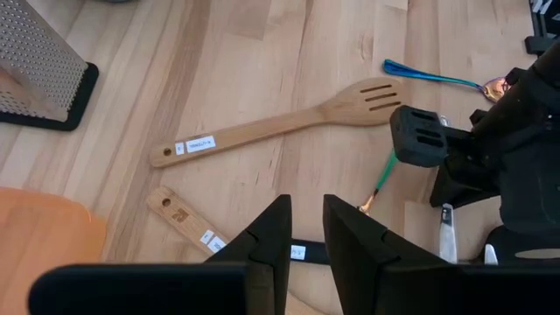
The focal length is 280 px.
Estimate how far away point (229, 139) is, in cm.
29.4
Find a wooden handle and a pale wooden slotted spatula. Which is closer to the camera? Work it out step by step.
Wooden handle: at (187, 149), depth: about 28.2 cm
Pale wooden slotted spatula: at (362, 106), depth: about 32.4 cm
Compare the depths: 28.2 < 32.4
Answer: wooden handle
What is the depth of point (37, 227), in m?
0.25
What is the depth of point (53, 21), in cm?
31.3
